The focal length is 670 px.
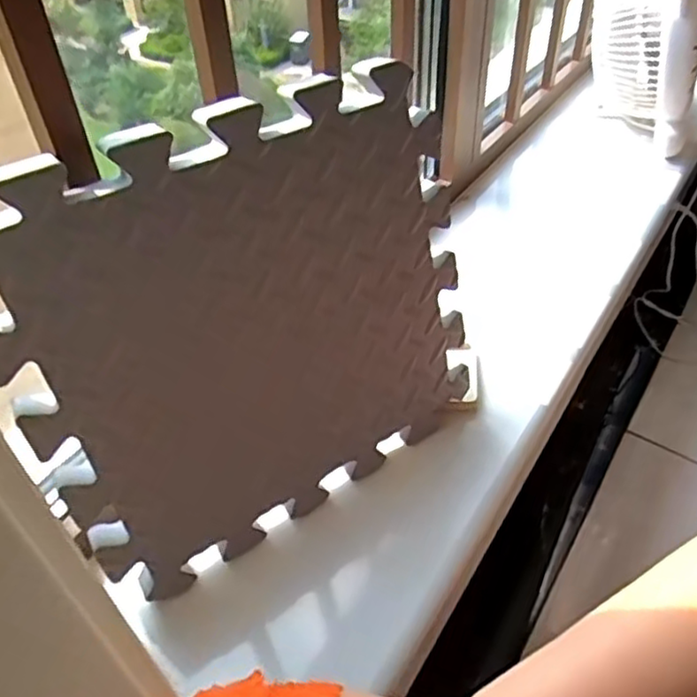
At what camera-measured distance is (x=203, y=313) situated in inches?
16.70

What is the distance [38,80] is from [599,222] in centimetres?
99.5

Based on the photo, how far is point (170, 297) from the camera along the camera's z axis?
407 mm

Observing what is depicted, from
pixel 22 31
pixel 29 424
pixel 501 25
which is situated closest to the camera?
pixel 22 31

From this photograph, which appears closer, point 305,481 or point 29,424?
point 29,424

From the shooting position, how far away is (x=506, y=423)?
1131mm

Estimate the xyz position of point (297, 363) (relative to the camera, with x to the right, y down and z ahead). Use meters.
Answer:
(-0.034, 0.009, 0.476)

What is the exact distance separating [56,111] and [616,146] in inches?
36.05

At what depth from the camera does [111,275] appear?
383 millimetres

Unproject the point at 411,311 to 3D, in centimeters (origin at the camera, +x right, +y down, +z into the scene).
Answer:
(4.9, -2.8, 50.8)

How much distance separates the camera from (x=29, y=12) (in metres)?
0.319

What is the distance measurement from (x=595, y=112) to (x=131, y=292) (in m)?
0.893

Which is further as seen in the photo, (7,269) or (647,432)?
(647,432)

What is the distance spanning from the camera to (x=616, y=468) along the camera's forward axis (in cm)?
97.6

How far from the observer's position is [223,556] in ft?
1.693

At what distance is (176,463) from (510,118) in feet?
2.311

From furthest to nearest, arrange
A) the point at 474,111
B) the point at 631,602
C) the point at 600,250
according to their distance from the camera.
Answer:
1. the point at 600,250
2. the point at 474,111
3. the point at 631,602

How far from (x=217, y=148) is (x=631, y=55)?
0.701 m

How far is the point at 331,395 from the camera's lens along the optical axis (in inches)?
19.78

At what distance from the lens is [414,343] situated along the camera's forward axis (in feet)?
1.695

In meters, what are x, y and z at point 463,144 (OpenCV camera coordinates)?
(0.145, -0.256, 0.815)

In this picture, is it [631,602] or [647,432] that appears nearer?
[631,602]

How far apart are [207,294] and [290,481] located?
0.561ft
